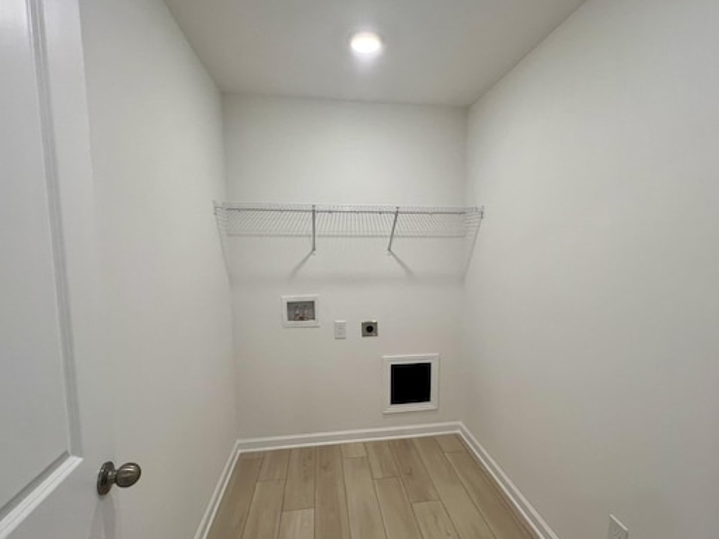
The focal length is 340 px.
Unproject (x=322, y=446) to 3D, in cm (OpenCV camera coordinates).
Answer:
(-25, 126, 238)

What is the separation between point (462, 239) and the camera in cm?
244

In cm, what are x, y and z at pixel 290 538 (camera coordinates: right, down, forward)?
(-33, 130, 162)

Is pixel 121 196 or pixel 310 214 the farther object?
pixel 310 214

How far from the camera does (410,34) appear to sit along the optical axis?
1574 millimetres

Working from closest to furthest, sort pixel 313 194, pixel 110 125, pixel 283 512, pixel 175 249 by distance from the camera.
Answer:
pixel 110 125 < pixel 175 249 < pixel 283 512 < pixel 313 194

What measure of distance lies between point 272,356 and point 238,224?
901mm

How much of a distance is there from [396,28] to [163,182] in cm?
116

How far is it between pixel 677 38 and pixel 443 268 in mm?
1639

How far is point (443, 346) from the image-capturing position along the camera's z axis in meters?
2.47

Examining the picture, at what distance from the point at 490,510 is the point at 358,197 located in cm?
199

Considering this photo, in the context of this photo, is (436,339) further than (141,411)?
Yes

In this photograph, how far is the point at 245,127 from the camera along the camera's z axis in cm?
224

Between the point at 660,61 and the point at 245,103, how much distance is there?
207 cm

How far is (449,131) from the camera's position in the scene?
94.2 inches

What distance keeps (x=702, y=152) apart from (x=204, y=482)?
2.33 metres

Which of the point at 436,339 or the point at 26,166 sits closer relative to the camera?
the point at 26,166

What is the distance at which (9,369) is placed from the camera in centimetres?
51

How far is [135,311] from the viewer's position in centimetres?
111

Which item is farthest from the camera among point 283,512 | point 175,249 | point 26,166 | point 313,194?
point 313,194

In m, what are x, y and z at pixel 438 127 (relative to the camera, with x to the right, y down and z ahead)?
(0.56, -0.97, 2.38)

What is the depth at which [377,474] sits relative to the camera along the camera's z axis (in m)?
2.05

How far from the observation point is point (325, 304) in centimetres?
236
